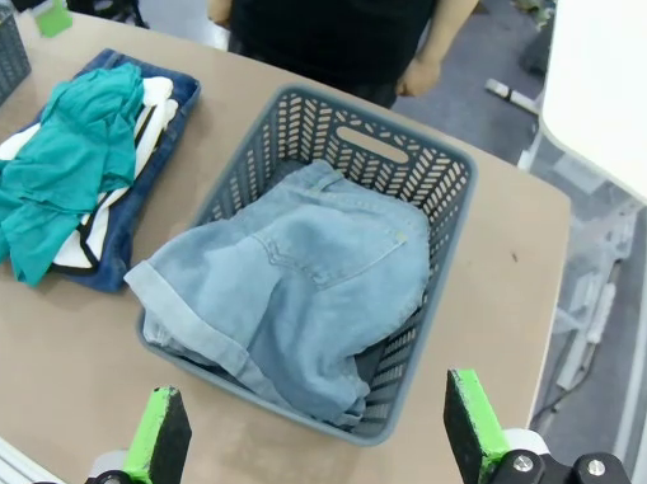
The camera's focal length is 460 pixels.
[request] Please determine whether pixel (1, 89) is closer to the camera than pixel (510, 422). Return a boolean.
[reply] false
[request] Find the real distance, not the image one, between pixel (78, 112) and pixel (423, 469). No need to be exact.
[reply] ~56 centimetres
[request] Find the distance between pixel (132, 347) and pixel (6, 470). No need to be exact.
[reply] ~21 centimetres
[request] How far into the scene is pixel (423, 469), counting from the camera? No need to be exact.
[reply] ~43 centimetres
